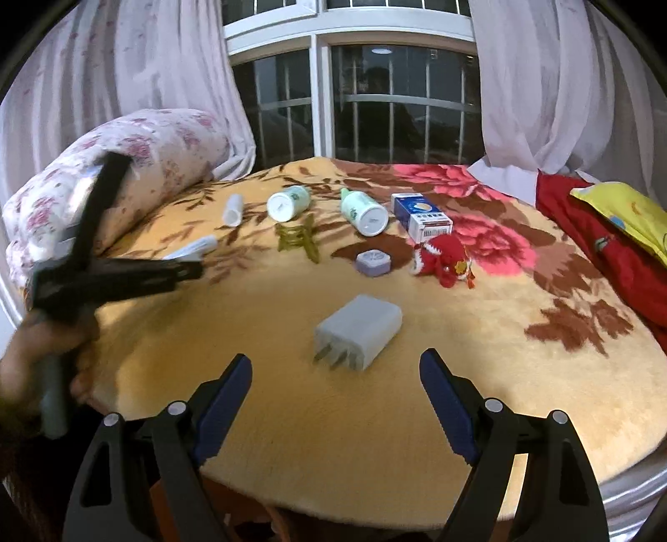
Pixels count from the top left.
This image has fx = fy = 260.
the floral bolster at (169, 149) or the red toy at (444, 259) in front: the red toy
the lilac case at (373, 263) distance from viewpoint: 270 mm
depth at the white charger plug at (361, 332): 154 mm
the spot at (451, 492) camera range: 92 mm
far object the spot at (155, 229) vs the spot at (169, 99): the spot at (169, 99)
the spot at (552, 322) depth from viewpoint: 172 mm
